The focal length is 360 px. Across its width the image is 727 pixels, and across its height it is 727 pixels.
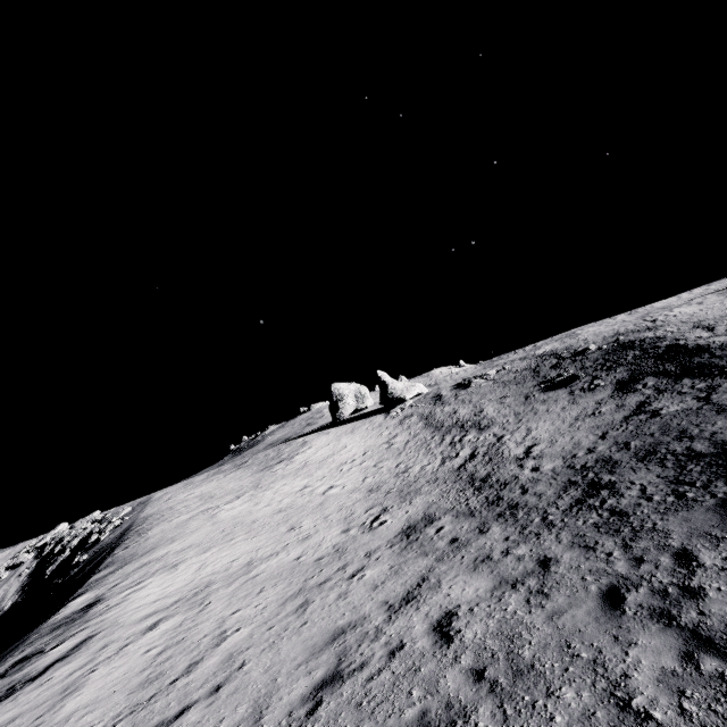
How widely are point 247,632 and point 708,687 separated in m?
10.3

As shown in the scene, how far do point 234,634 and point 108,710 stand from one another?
2.99 m

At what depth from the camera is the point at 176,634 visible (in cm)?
1147

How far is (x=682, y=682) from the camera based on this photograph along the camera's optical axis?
432cm

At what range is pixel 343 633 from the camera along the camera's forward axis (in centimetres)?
848

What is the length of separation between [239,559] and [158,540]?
11354 millimetres

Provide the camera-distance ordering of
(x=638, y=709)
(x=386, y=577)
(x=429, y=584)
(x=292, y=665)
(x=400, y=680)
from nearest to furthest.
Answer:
(x=638, y=709) < (x=400, y=680) < (x=292, y=665) < (x=429, y=584) < (x=386, y=577)

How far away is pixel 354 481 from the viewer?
2892 cm

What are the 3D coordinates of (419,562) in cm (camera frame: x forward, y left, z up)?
(1148, -178, -629)

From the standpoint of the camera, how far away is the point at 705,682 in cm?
421

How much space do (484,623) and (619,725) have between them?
3.21 m

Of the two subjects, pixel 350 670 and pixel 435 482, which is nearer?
pixel 350 670

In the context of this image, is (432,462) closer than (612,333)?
Yes

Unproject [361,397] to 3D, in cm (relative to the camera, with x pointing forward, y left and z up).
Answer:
(6266, 29, -578)

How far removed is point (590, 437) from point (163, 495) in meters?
43.9

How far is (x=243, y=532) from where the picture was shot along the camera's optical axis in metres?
22.9

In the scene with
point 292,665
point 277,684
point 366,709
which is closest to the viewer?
point 366,709

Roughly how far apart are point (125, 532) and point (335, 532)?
25187 millimetres

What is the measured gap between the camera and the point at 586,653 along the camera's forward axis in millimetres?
5316

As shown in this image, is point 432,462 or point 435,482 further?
point 432,462

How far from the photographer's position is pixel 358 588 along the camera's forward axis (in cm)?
1089

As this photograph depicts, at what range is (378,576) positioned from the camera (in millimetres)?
11414

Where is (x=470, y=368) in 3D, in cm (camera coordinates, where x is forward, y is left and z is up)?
(6347, -1874, -89)
